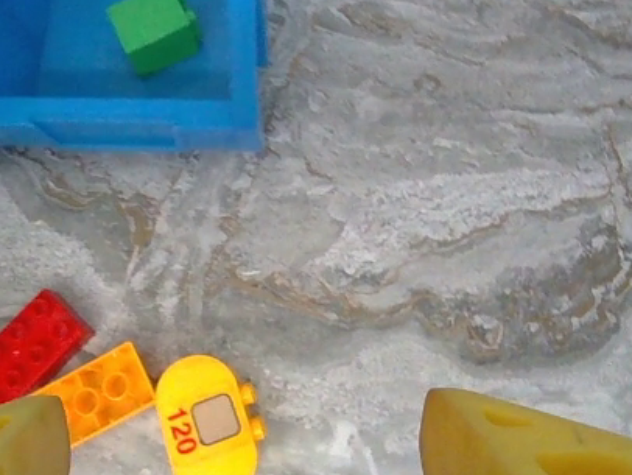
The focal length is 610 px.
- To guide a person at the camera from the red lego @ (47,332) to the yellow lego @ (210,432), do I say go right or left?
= right
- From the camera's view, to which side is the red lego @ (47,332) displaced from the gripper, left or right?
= left
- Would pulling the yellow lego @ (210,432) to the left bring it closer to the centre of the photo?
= no
